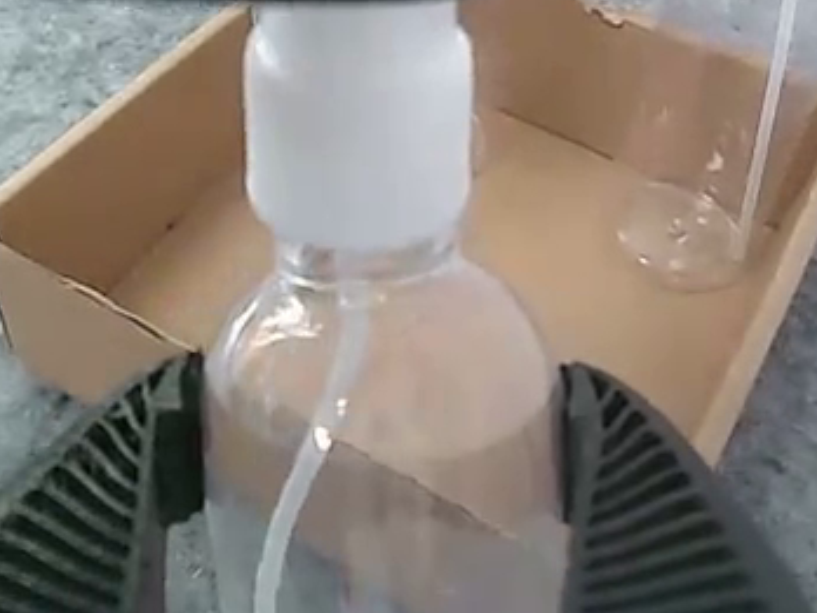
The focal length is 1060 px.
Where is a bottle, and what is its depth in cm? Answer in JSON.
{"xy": [381, 386], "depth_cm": 11.6}
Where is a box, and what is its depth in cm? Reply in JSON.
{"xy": [120, 245], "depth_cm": 29.3}
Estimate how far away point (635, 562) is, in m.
0.093
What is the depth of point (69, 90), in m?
0.350
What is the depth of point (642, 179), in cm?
34.2
